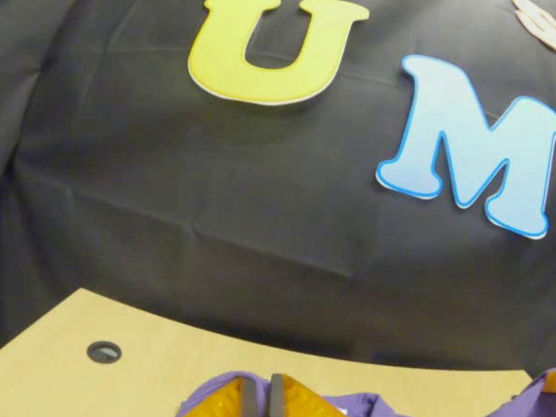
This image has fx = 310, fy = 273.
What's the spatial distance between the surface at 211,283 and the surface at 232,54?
54.3 centimetres.
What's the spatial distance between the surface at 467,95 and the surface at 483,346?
65.1 centimetres.
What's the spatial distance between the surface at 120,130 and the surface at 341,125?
45.7 centimetres.
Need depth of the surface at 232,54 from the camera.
55.9 centimetres.
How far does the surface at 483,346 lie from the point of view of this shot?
54.0 centimetres.
